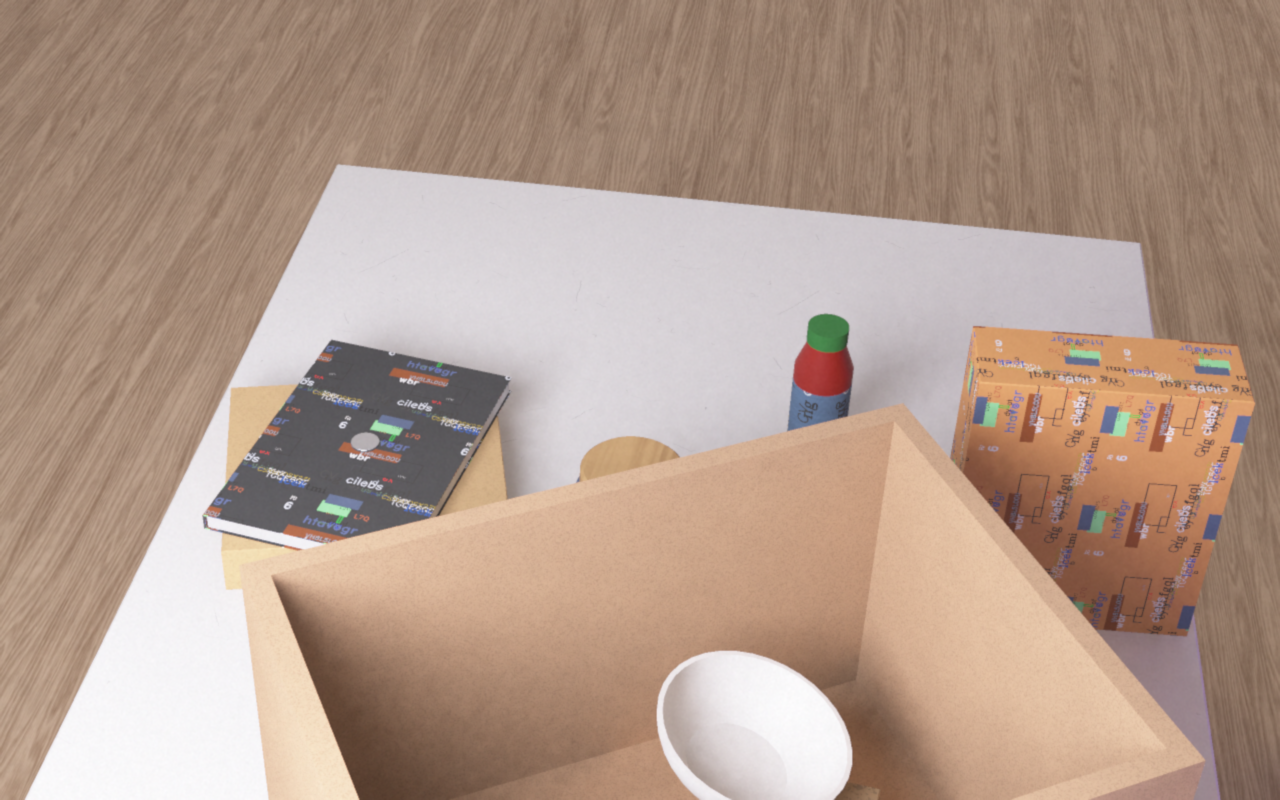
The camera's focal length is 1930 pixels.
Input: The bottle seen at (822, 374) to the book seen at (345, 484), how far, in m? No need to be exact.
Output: 0.3 m
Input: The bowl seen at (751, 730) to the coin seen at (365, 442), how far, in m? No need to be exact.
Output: 0.4 m
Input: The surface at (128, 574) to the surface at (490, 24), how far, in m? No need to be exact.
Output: 1.4 m
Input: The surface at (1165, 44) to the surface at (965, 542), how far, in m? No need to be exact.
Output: 2.5 m
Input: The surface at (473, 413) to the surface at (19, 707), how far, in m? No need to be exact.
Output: 0.9 m
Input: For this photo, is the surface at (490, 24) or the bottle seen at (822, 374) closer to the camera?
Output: the bottle seen at (822, 374)
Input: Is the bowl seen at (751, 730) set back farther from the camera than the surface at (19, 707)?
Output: no
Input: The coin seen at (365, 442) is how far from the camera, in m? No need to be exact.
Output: 1.4 m
